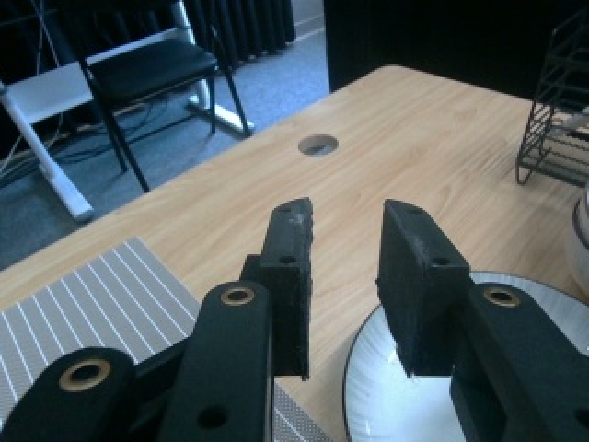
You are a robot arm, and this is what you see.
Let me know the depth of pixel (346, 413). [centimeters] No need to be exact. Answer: Approximately 21 cm
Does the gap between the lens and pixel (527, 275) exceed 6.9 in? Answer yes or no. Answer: Yes
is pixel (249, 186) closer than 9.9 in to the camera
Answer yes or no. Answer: No
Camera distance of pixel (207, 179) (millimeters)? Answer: Approximately 469 mm
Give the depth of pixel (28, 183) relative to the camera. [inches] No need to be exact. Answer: Approximately 67 in
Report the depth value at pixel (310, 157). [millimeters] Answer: Approximately 476 mm
